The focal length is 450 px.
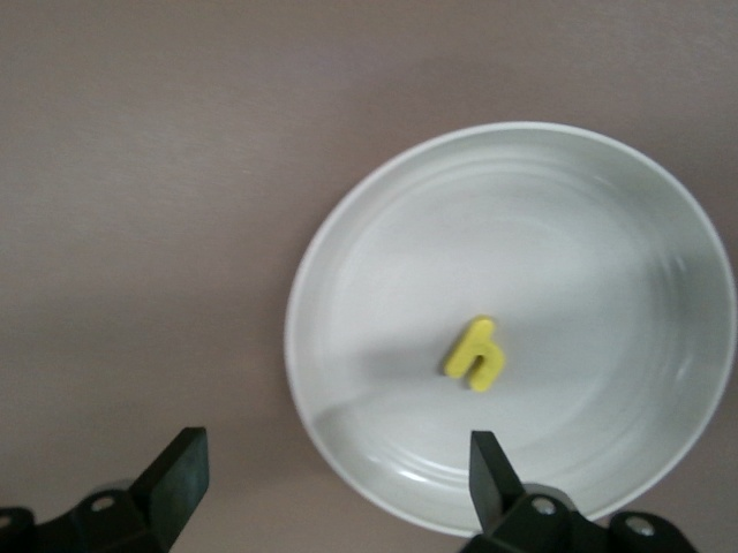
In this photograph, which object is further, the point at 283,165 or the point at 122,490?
the point at 283,165

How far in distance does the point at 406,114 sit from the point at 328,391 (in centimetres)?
13.5

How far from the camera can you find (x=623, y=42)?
0.19 m

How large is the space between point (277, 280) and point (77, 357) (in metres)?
0.12

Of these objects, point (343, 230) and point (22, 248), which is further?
point (22, 248)

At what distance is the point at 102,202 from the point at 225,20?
0.10 meters

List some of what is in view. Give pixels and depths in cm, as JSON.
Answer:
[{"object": "beige plate", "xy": [382, 230], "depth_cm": 20.5}]

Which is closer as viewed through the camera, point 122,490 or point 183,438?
point 122,490

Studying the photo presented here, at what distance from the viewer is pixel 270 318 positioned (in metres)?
0.23

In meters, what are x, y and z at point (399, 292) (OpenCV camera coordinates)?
(0.013, 0.007, 0.214)

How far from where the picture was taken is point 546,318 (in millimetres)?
215

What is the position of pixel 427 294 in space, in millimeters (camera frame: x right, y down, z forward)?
(27, 8, 215)

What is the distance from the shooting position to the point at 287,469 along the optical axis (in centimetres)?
24.8

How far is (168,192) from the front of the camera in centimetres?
21.5

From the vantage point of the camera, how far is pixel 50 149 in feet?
0.70

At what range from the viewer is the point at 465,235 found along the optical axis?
0.681 ft

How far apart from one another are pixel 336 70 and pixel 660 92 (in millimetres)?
144

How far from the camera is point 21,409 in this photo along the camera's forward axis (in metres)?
0.25
